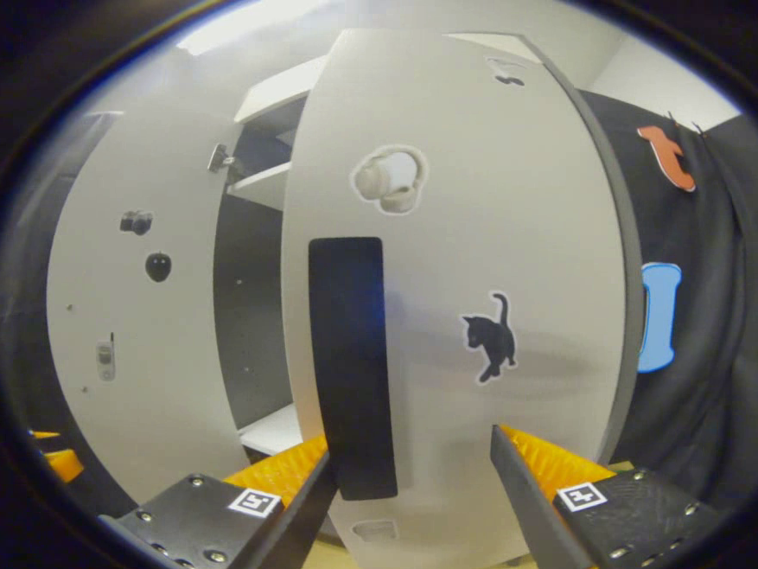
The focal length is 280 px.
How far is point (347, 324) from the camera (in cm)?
10.8
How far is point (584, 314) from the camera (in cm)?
16.3
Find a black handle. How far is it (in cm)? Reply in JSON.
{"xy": [349, 363], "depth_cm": 10.9}
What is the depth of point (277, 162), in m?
0.412
